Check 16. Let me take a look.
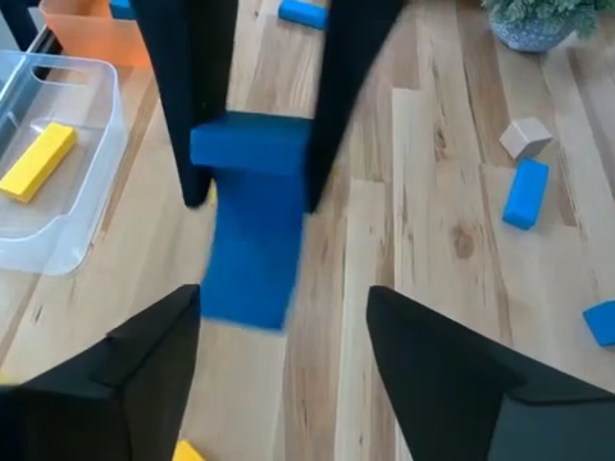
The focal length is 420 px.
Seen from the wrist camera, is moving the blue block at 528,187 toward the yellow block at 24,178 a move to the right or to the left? left
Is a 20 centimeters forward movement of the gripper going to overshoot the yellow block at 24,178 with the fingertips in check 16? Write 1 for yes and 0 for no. 0
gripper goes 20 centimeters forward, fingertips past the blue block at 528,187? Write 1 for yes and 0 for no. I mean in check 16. 0
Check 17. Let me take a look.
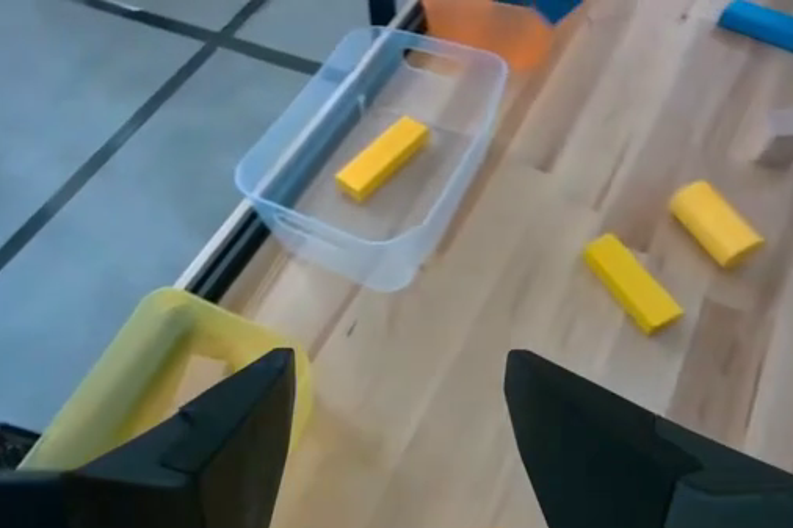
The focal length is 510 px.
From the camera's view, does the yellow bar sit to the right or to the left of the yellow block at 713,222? left
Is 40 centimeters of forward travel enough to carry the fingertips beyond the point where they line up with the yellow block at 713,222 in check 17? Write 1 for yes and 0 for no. 1
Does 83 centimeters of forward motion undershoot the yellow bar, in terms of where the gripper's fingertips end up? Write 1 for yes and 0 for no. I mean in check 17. 0
